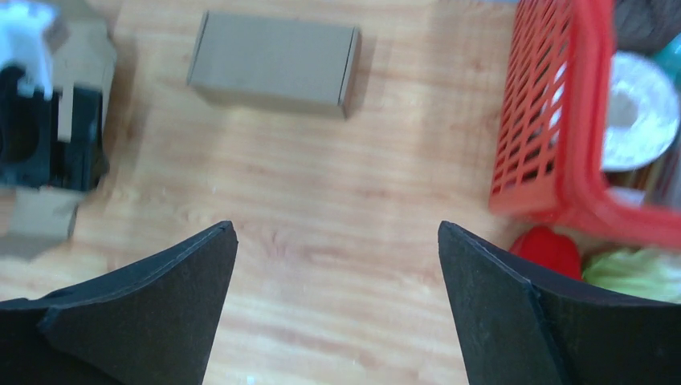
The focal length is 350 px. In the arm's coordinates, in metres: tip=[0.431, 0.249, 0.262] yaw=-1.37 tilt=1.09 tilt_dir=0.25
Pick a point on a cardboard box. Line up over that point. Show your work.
Cardboard box: at (275, 64)
Going straight down, the gripper lands at: (356, 250)
Offset right in the picture ~ -0.080 m
Offset up in the picture ~ 0.199 m
Picture right, in the arm's axes = (cos(yaw), sin(yaw)) = (cos(-1.37), sin(-1.37)) = (0.199, -0.980)
Picture up, in the arm's axes = (-sin(yaw), cos(yaw)) = (0.980, 0.199)
Move = offset right * picture right + offset up * picture up = -0.080 * (0.199, -0.980) + 0.199 * (0.980, 0.199) = (0.179, 0.118) m
Goal = tip + move = (0.431, 0.249) + (0.179, 0.118) = (0.610, 0.367) m
Distance to move = sqrt(0.179**2 + 0.118**2) = 0.214 m
Lined up before the move (within 0.02 m)? 0.214 >= 0.02, so no
